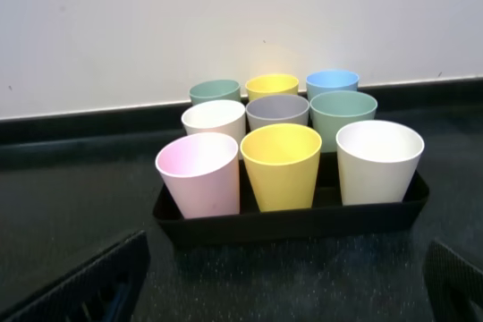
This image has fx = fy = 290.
### I need the width of the pink cup seen at column 197, row 160. No need to be exact. Tell me briefly.
Around 67 mm, I'd say.

### Looking at the white cup seen at column 379, row 144, how wide is it? No need to be exact. Tell me briefly.
Just about 65 mm.

### Depth reading at the pink cup seen at column 197, row 160? No need to be exact. Tell me briefly.
It's 295 mm away.

### Planning a pinch grasp on the yellow cup seen at column 280, row 148: how wide is it? No need to be exact. Tell me briefly.
It measures about 63 mm.

